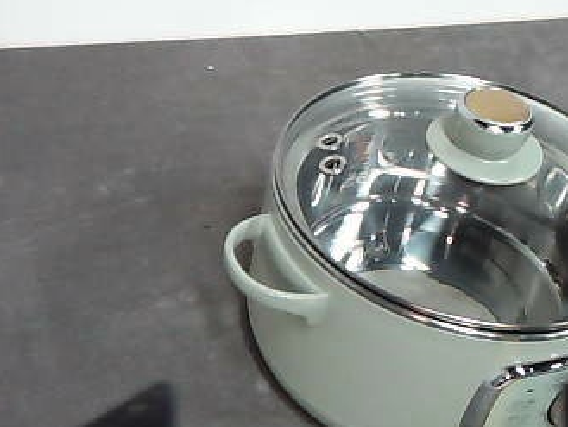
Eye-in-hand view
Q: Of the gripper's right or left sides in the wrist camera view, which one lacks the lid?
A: Left
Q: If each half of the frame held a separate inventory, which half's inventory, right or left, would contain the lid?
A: Right
